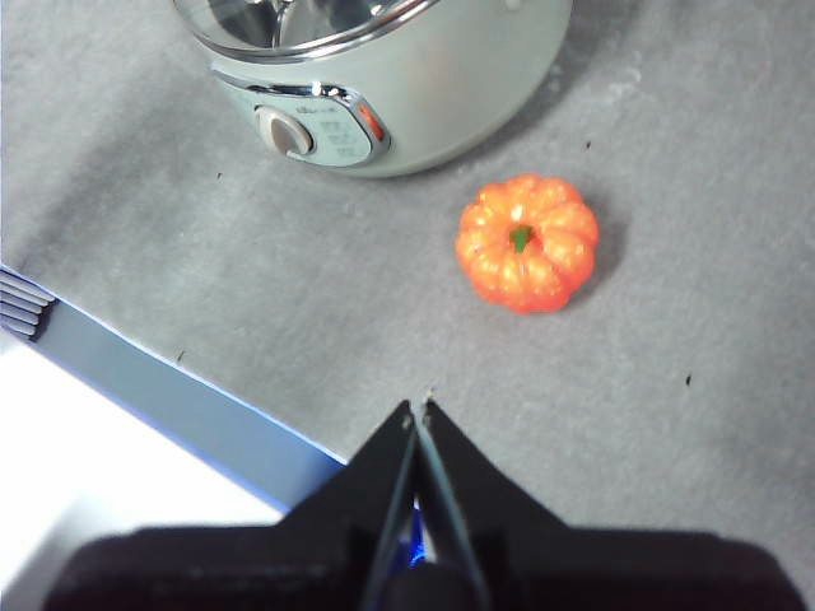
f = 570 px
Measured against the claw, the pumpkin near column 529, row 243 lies right.
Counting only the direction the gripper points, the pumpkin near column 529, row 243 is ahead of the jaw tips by 8 inches.
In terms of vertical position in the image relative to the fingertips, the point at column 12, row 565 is further down.
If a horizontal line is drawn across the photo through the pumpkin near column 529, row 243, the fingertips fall below it.
